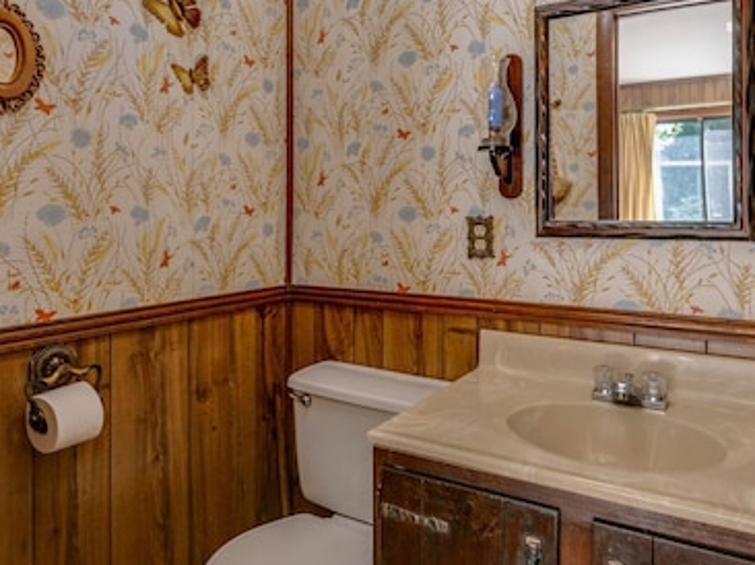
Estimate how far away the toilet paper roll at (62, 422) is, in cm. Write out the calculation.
Edge pixels: (26, 430), (103, 404)
Real size ≈ 17.9 cm
Size in the image = sqrt((103 - 26)^2 + (430 - 404)^2) = 81 px
Focal length ≈ 610 px
Distance from the camera = focal length * real size / size in the image = 610 * 17.9 / 81 = 134.8 cm
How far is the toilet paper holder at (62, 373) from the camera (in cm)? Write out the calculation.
Edge pixels: (44, 345), (44, 432)
Real size ≈ 20.1 cm
Size in the image = 432 - 345 = 87 px
Distance from the camera = focal length * real size / size in the image = 610 * 20.1 / 87 = 140.9 cm
